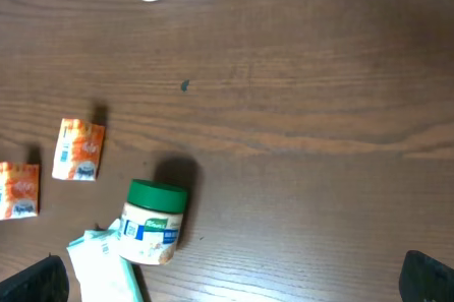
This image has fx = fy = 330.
> Mirror the photo across its vertical centre line. From the packet at (78,149), which way is the green-lidded jar now, right or left?
Left
> If a crop mistakenly cut the green-lidded jar out of the photo, which half was removed, right or left?
Left
> Which half of the photo, left or right, would you crop off to get rid of the packet at (78,149)?
Left
